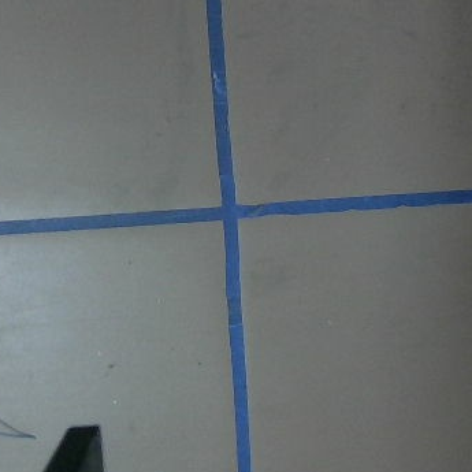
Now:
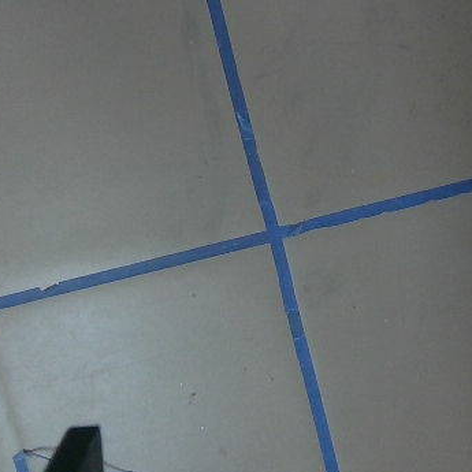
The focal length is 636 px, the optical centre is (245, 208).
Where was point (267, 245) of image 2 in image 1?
[219, 222]
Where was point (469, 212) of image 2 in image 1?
[439, 226]
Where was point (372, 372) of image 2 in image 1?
[305, 373]
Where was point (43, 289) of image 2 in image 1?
out of view
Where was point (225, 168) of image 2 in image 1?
[188, 131]
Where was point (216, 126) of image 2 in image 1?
[187, 82]
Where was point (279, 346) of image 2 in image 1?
[213, 331]
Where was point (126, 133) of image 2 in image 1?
[83, 69]
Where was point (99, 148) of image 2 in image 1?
[48, 81]
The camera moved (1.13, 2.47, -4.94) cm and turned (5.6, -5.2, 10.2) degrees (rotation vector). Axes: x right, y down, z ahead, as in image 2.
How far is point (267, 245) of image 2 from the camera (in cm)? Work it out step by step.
In image 1: (219, 222)
Lens distortion: small
Without the rotation = (219, 222) rotated by (-5.6, 5.2, -10.2) degrees = (285, 284)
Parallax in y = 284 - 245 = 39 px
Pixels from centre = 284 - 208 = 76 px
Depth = (focal length * move down - pixels from centre * move ahead) / parallax = (636 * 2.47 - 76 * (-4.94)) / 39 = (1570.92 - (-375.44)) / 39 = 1946.36 / 39 = 49.9 cm
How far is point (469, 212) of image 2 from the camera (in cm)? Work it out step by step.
In image 1: (439, 226)
Lens distortion: small
Without the rotation = (439, 226) rotated by (-5.6, 5.2, -10.2) degrees = (511, 249)
Parallax in x = 511 - 469 = 42 px
Pixels from centre = 511 - 245 = 266 px
Depth = (focal length * move right - pixels from centre * move ahead) / parallax = (636 * 1.13 - 266 * (-4.94)) / 42 = (718.68 - (-1314.04)) / 42 = 2032.72 / 42 = 48.4 cm
